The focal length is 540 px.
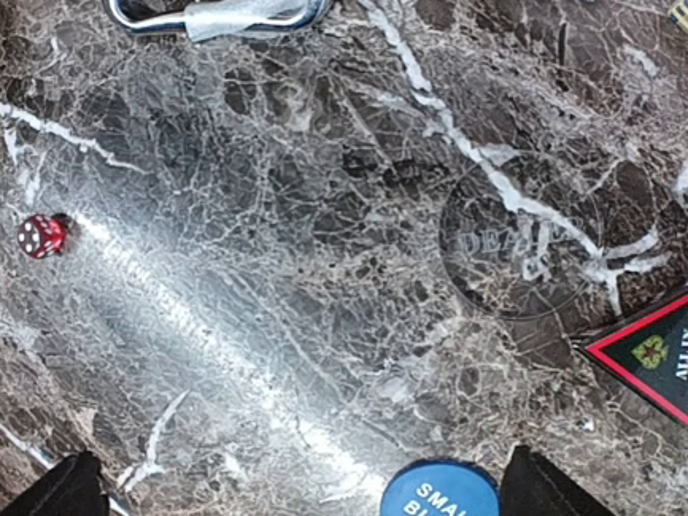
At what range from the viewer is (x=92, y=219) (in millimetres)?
229

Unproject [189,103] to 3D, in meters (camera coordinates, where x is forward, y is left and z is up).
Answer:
(0.214, 0.064, 0.064)

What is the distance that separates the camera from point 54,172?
9.12 inches

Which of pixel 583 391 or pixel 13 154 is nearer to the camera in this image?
pixel 583 391

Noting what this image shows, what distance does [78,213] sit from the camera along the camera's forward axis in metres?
0.23

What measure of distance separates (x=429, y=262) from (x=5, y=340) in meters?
0.22

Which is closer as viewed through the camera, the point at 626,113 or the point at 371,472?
the point at 626,113

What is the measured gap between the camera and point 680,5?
15.8cm

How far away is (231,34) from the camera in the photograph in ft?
0.66

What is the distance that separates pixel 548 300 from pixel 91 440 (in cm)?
21.8

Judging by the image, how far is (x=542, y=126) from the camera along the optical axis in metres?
0.19

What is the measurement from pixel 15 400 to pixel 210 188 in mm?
167

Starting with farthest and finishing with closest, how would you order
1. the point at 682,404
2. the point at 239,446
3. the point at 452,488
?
the point at 239,446
the point at 452,488
the point at 682,404

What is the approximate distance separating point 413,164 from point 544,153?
48mm

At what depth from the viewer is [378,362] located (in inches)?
8.12

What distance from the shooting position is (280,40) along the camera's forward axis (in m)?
0.20

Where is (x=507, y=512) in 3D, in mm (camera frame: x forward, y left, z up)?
(98, -33, -51)

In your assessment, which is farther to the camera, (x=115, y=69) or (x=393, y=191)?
(x=115, y=69)

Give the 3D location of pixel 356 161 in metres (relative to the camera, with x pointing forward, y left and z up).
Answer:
(0.201, -0.005, 0.036)

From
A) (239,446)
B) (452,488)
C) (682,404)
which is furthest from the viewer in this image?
(239,446)

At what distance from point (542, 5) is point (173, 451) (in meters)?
0.24

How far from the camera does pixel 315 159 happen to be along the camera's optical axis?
0.671 feet
